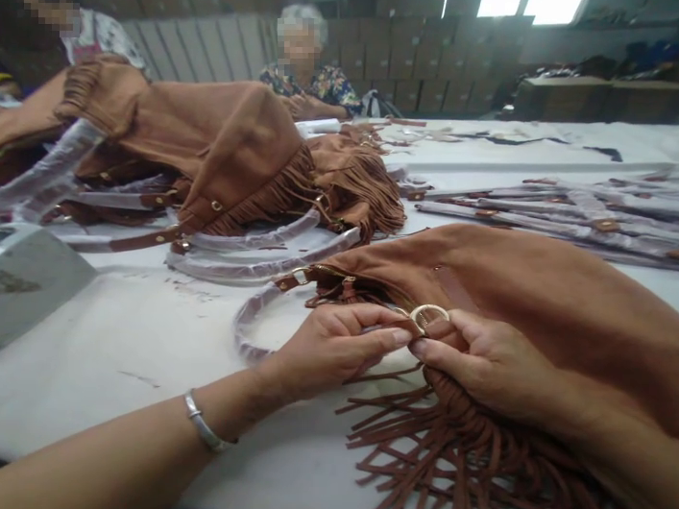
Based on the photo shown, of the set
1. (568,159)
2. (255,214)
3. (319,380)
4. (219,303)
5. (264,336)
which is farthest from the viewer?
(568,159)

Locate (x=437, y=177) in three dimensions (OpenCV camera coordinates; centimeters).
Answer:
(23.8, -24.1, 78.3)

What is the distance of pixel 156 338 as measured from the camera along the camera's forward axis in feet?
1.037

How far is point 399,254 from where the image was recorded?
35.3 centimetres

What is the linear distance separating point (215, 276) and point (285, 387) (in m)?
0.257

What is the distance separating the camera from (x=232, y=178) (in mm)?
449

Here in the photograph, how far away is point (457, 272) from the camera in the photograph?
339mm

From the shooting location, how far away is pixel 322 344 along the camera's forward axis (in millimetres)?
193

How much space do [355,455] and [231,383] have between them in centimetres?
11.7

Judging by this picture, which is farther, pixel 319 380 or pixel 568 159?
pixel 568 159

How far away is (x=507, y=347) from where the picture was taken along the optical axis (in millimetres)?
188

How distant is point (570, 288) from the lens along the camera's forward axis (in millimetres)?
273

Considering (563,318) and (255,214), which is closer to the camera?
(563,318)

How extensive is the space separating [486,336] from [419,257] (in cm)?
17.5

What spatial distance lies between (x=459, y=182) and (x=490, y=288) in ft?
1.747

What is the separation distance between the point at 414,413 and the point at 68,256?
46.9 centimetres

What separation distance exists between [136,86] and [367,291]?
61.5 cm

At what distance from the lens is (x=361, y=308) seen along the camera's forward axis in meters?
0.227

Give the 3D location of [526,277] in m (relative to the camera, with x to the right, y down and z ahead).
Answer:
(0.183, 0.031, 0.295)

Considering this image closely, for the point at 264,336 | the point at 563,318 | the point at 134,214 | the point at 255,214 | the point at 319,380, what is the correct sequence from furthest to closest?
the point at 134,214 > the point at 255,214 > the point at 264,336 > the point at 563,318 > the point at 319,380

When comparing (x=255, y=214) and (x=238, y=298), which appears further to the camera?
(x=255, y=214)

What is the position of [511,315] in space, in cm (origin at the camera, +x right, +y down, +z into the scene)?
(16.9, 8.1, 28.9)

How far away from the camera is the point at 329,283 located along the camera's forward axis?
373 mm
